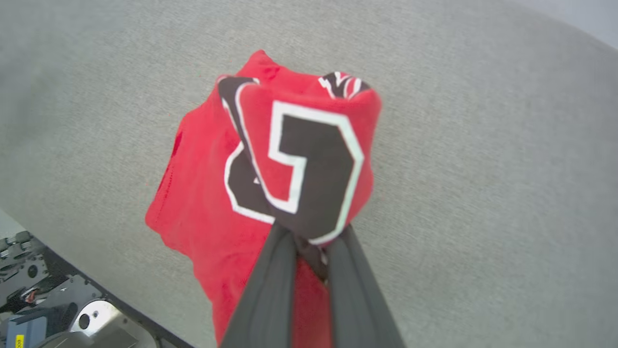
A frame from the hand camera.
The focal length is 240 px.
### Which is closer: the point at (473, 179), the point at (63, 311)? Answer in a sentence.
The nearer one is the point at (473, 179).

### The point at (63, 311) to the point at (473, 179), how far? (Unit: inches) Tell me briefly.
roughly 28.0 in

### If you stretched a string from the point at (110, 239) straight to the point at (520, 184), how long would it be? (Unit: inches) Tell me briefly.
~16.2 in

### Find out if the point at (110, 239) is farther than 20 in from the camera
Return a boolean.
false

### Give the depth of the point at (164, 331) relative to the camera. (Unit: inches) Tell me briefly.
8.7 in.

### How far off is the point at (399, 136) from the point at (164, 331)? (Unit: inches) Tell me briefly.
Straight line: 11.7 in.

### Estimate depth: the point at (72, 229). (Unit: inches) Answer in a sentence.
It's roughly 9.5 in from the lens.

